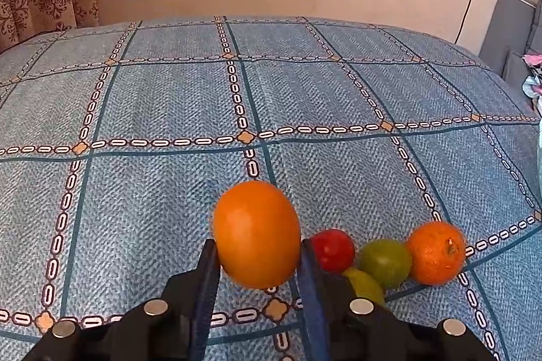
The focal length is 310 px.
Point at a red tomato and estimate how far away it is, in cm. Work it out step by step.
Location: (333, 249)
Edge pixels: (325, 229), (344, 271)
Size in pixels = sqrt((344 - 325)^2 + (271 - 229)^2) = 46 px
True size ≈ 2.4 cm
Distance = focal length * true size / size in pixels = 310 * 2.4 / 46 = 16.2 cm
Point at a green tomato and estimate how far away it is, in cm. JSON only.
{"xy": [385, 264], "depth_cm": 14.6}
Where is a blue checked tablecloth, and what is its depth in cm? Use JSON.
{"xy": [158, 104], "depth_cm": 24.9}
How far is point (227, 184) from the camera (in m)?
0.203
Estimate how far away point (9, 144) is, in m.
0.199
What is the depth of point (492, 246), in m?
0.178
